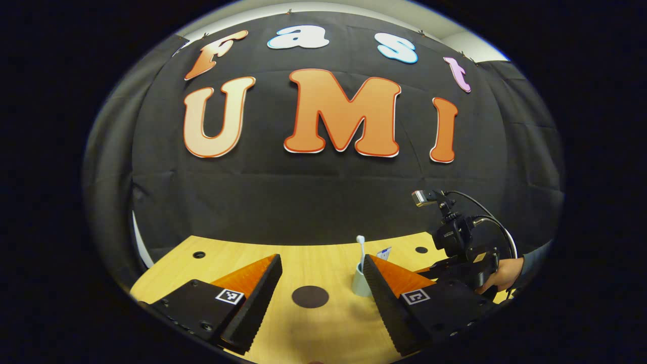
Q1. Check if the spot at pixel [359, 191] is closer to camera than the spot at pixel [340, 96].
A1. no

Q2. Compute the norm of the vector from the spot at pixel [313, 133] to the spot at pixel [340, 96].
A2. About 6.6 inches.

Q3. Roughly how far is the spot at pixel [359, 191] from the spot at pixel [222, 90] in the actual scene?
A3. Around 25.4 inches, point to point.

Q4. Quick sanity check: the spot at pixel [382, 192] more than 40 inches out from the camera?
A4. no

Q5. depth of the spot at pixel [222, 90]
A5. Looks like 15.6 inches.

